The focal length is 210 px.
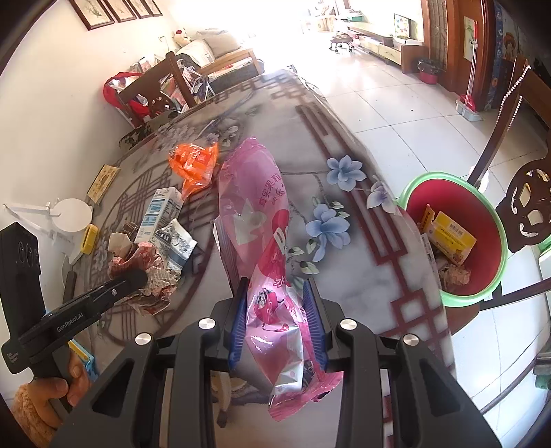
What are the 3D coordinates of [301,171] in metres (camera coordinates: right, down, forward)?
(0.038, -0.078, 0.308)

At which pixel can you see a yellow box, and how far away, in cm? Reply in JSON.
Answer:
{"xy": [452, 238], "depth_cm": 34.3}

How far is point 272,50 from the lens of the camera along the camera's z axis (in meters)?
2.751

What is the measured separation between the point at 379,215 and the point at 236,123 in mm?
358

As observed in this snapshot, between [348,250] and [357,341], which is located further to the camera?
[348,250]

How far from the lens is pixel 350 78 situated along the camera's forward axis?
1721 mm

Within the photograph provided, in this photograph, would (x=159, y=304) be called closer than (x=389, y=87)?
Yes

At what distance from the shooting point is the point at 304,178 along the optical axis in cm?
29.9

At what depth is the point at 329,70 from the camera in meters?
1.923

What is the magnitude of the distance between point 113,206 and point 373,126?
1.578 m

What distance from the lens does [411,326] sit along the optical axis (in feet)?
0.555

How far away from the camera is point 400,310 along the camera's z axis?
0.181 metres

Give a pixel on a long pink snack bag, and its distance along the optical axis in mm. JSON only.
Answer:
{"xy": [262, 221], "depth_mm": 101}

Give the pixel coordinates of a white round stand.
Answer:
(73, 214)

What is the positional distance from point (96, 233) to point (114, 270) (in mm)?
481

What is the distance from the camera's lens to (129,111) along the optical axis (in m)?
0.843

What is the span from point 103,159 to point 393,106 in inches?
79.30

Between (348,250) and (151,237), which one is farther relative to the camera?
(151,237)

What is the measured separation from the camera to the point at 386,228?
22.9 centimetres

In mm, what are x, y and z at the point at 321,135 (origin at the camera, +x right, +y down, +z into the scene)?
(78, -151, 333)
